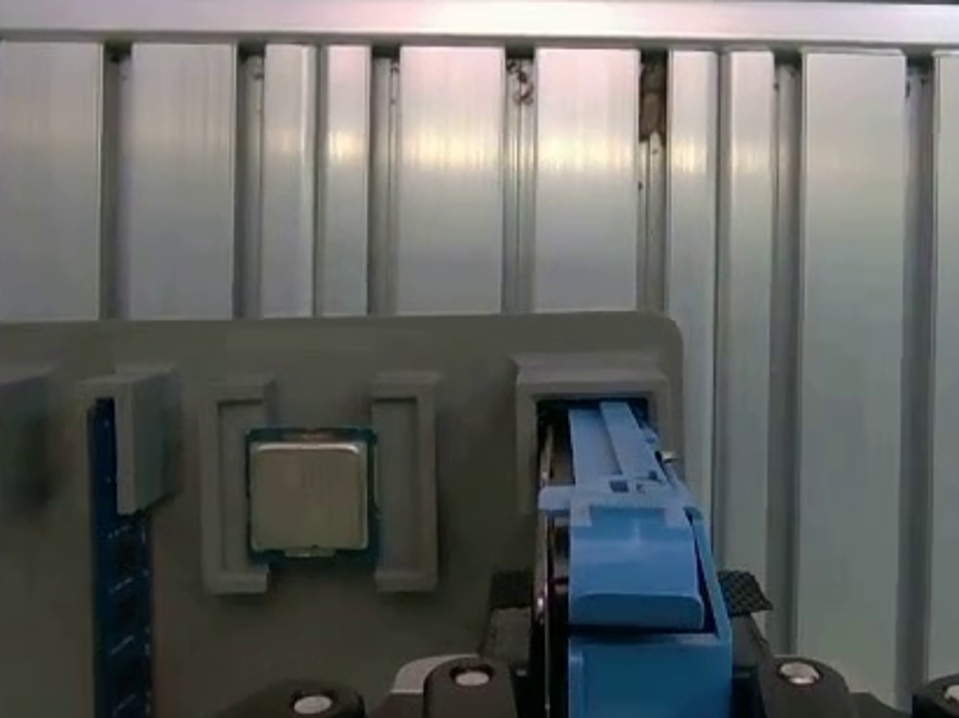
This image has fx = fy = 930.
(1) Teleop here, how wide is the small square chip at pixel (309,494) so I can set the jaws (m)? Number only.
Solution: 0.035
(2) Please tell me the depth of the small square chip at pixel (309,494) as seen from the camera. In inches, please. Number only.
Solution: 10.0
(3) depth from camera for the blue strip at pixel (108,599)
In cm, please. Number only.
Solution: 24.5
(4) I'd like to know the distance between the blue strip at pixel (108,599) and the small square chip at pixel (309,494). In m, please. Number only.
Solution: 0.059
